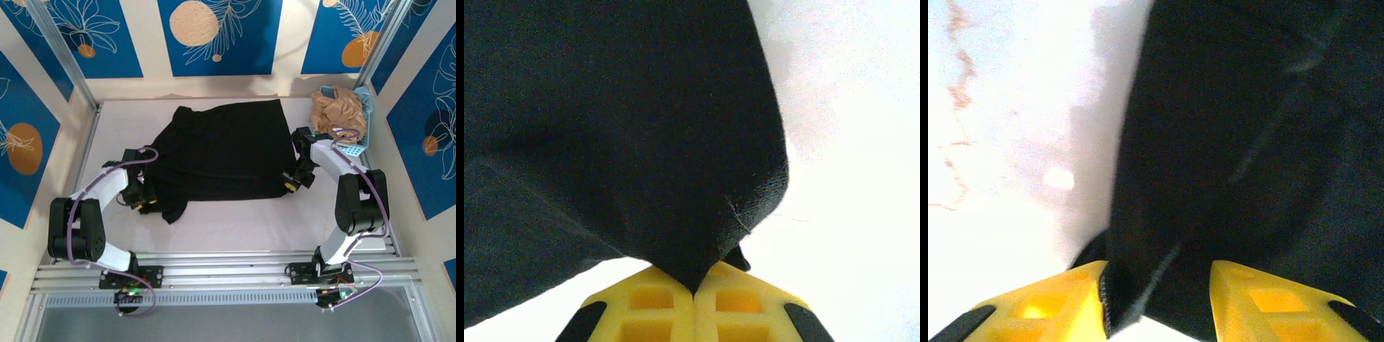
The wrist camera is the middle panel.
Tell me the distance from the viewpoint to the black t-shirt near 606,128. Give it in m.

Roughly 0.111 meters.

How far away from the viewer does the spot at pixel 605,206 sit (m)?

Roughly 0.121 meters.

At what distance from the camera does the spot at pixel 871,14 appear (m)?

Roughly 0.093 meters.

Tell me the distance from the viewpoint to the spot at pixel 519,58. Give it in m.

Roughly 0.099 meters.

